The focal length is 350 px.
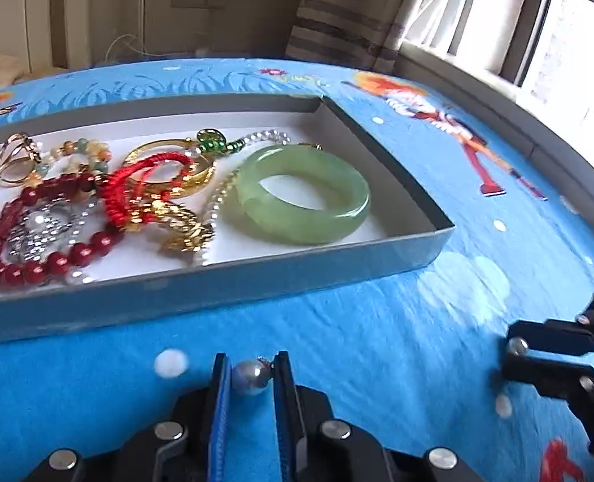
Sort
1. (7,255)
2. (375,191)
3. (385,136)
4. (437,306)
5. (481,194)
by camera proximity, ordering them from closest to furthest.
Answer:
(7,255)
(437,306)
(375,191)
(481,194)
(385,136)

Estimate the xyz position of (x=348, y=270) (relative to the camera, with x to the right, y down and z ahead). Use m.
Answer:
(0.024, 0.013, 0.162)

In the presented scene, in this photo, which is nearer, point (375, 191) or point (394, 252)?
point (394, 252)

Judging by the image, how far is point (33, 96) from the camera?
289 mm

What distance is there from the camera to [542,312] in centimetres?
19.7

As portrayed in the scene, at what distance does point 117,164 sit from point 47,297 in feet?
0.418

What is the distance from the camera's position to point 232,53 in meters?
1.049

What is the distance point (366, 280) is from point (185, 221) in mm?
95

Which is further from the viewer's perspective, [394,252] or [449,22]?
[449,22]

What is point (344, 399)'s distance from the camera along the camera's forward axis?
129 millimetres

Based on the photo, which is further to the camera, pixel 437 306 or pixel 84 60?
pixel 84 60

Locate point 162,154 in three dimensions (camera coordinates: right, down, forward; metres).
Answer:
(-0.078, -0.053, 0.192)

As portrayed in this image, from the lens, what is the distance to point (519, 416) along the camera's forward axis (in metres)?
0.136

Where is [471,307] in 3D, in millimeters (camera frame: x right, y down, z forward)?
(103, 36, 183)

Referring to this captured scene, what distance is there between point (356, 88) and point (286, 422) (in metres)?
0.448

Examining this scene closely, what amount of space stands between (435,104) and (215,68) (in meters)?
0.331

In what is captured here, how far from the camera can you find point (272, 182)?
21.9 cm

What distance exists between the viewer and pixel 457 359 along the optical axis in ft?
0.505

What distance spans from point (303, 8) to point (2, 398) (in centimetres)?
101.5

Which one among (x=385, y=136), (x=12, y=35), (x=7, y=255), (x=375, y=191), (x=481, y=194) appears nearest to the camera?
(x=7, y=255)

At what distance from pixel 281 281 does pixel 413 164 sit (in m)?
0.204

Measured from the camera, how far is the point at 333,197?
219 mm

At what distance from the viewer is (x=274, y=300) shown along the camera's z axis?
0.157 m
